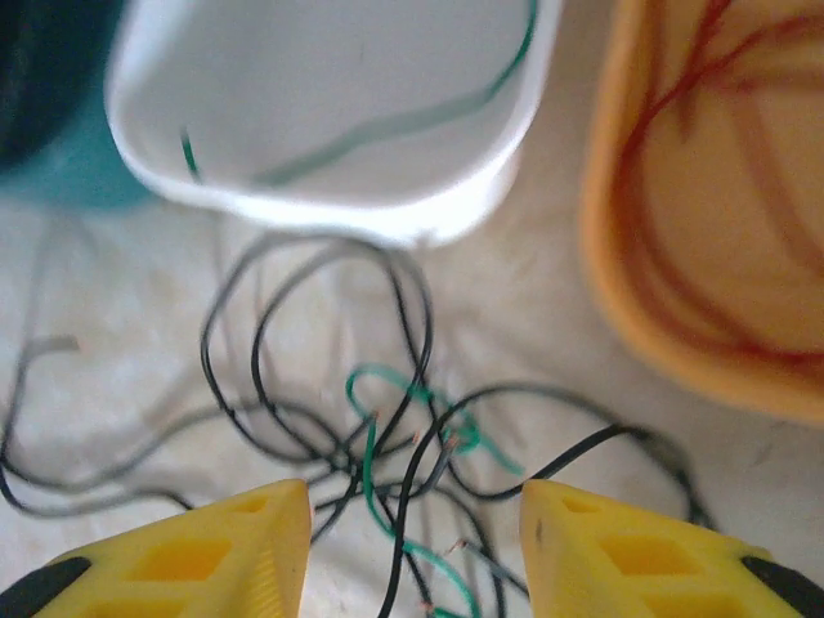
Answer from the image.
Prompt: Is the orange bin at (702, 225) closer to the image's right edge than to its left edge?
A: yes
B: no
Response: A: yes

Prompt: Suppose two copies of the orange bin at (702, 225) slid sideways at the same speed in opposite directions. Which way, right or left, is the one that exits the photo last going?
A: right
B: left
Response: B: left

